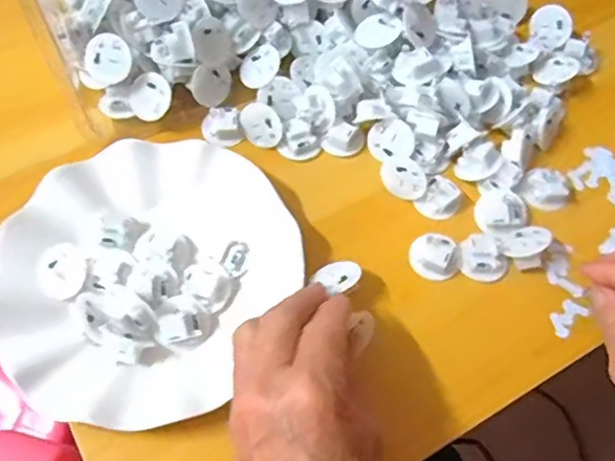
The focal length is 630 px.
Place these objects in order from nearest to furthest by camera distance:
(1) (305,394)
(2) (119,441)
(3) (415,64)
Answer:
1. (1) (305,394)
2. (2) (119,441)
3. (3) (415,64)

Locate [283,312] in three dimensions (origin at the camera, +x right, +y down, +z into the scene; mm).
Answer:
(-12, 42, 322)

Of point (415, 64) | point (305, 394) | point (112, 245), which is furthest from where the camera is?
point (415, 64)

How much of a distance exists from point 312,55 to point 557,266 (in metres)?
0.229

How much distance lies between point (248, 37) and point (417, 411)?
28.0 cm

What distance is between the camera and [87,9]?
42.9 cm

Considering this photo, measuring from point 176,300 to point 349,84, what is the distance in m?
0.185

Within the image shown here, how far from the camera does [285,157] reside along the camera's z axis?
44.7 cm

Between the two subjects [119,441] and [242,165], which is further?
[242,165]

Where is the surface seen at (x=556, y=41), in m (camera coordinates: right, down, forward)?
(0.196, -0.149, 0.499)

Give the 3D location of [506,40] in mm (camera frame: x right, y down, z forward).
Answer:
(154, -147, 489)

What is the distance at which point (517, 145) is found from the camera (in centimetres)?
43.6

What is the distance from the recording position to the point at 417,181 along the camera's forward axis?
16.61 inches

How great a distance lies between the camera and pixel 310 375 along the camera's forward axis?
0.279 metres

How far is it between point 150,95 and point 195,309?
160mm

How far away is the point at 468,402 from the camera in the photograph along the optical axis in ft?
1.297

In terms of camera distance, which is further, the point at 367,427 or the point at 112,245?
the point at 112,245

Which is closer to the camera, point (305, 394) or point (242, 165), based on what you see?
point (305, 394)

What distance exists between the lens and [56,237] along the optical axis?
15.80 inches

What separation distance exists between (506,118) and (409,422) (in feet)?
0.741

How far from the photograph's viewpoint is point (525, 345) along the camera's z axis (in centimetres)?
40.5

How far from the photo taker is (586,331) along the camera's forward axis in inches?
15.36

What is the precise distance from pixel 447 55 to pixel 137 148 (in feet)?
0.748
